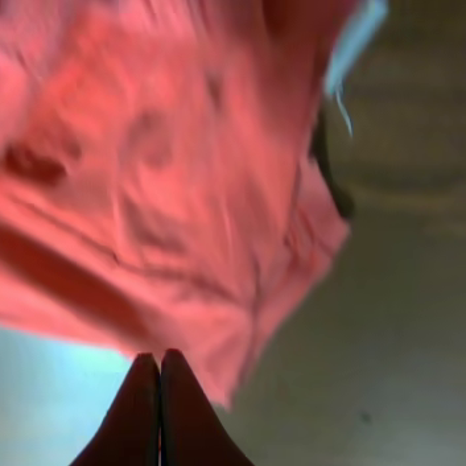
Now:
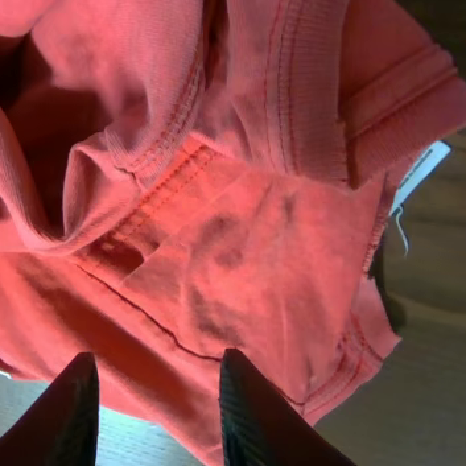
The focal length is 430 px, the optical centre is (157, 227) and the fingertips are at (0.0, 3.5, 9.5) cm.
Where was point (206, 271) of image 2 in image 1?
[137, 177]
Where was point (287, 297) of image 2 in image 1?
[227, 196]
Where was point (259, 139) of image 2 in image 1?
out of view
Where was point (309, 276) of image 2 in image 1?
[247, 168]
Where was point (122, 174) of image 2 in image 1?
[4, 54]
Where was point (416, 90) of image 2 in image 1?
out of view
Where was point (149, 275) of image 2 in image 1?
[78, 191]
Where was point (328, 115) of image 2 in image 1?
out of view
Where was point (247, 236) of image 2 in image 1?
[176, 131]
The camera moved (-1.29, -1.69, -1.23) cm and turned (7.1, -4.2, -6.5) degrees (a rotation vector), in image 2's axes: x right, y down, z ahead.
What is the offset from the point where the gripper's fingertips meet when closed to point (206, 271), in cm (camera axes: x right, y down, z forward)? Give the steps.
Match in image 1: (137, 177)
Lens distortion: small
Corrected for the turn = (137, 177) rotated by (-7.1, 4.2, 6.5) degrees = (171, 230)
Parallax in y = 230 - 271 = -41 px
Pixels from centre = 230 - 227 = 3 px
Depth = (focal length * move down - pixels from centre * move ahead) / parallax = (430 * (-1.69) - 3 * (-1.23)) / (-41) = (-726.7 - (-3.69)) / (-41) = -723.01 / (-41) = 17.6 cm
Right of the camera = (x - centre x) * depth / focal length = (206 - 157) * 17.6 / 430 = 2.0 cm
Down from the camera = (y - centre y) * depth / focal length = (271 - 227) * 17.6 / 430 = 1.8 cm
From the fingertips = (right, down, depth) - fingertips = (2.0, 1.8, 17.6) - (0.0, 3.5, 9.5) = (2.0, -1.7, 8.1) cm
Is that point where the fingertips would close? no
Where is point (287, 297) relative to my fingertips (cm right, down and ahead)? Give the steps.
Match in image 1: (227, 196)
Lens distortion: small
Corrected for the turn = (227, 196) rotated by (-7.1, 4.2, 6.5) degrees = (260, 259)
Parallax in y = 259 - 297 = -38 px
Pixels from centre = 259 - 227 = 32 px
Depth = (focal length * move down - pixels from centre * move ahead) / parallax = (430 * (-1.69) - 32 * (-1.23)) / (-38) = (-726.7 - (-39.36)) / (-38) = -687.34 / (-38) = 18.1 cm
Right of the camera = (x - centre x) * depth / focal length = (287 - 157) * 18.1 / 430 = 5.5 cm
Down from the camera = (y - centre y) * depth / focal length = (297 - 227) * 18.1 / 430 = 2.9 cm
From the fingertips = (right, down, depth) - fingertips = (5.5, 2.9, 18.1) - (0.0, 3.5, 9.5) = (5.5, -0.6, 8.6) cm
Is that point where the fingertips would close? no
